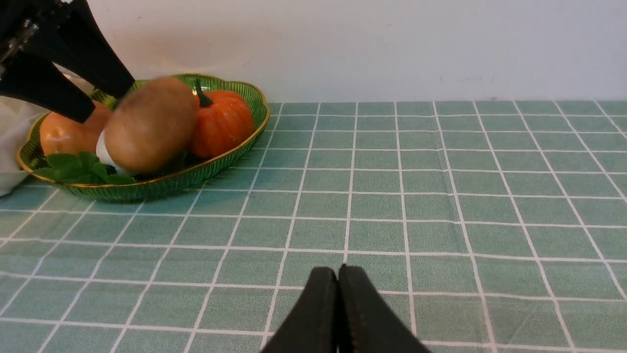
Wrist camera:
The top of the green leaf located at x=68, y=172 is 4 cm above the work surface.
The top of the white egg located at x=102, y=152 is 6 cm above the work surface.
